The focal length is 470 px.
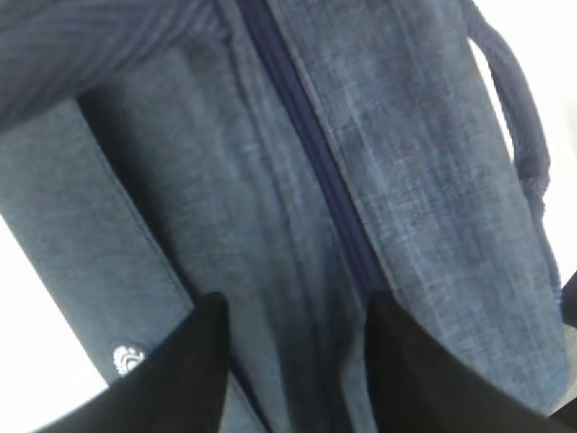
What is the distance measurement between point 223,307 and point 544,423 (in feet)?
0.223

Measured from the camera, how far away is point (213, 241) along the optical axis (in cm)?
10.6

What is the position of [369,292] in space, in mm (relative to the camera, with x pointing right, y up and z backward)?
(20, -19, -115)

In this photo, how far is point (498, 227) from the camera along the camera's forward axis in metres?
0.117

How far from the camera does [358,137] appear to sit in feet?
0.352

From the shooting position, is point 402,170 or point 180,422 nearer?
point 180,422

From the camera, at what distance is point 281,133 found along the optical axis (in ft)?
0.331

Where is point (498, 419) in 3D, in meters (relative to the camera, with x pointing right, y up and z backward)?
(0.030, -0.029, -0.068)

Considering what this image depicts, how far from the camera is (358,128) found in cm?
10.7

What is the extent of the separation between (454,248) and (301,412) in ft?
0.183

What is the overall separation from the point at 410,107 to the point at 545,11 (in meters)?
0.353

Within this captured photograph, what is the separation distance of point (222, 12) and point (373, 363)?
0.085m

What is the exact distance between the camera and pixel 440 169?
111 mm

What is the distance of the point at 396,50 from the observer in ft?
0.333

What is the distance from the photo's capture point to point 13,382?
230 mm

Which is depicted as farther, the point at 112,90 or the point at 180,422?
the point at 112,90

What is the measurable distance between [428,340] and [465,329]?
0.115ft

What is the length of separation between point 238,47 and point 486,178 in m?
0.065

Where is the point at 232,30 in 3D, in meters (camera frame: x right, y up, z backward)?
(-0.011, 0.038, -0.094)

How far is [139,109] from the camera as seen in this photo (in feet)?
0.324

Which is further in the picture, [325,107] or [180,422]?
[325,107]
